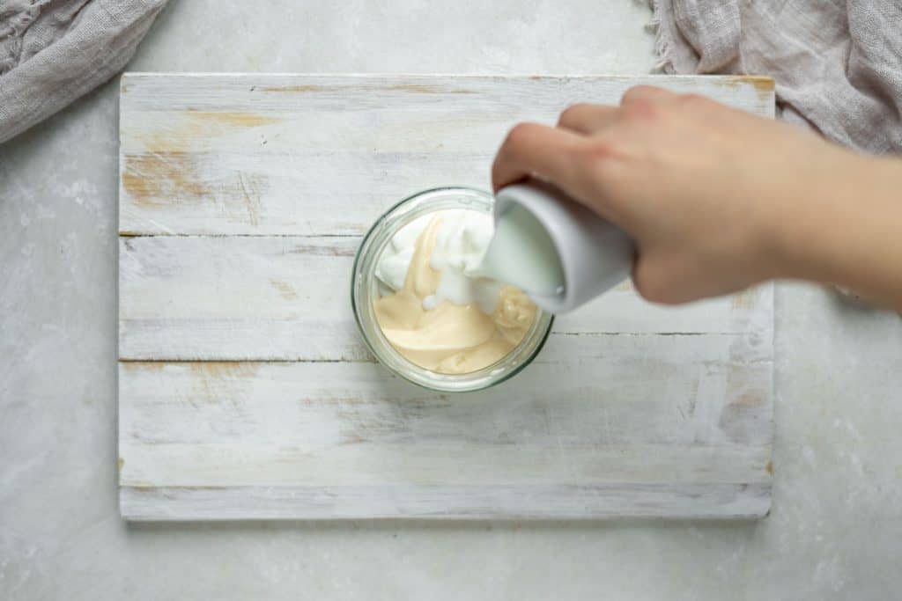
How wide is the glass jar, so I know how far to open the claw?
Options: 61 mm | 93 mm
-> 93 mm
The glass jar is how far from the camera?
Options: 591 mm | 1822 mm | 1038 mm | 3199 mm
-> 591 mm
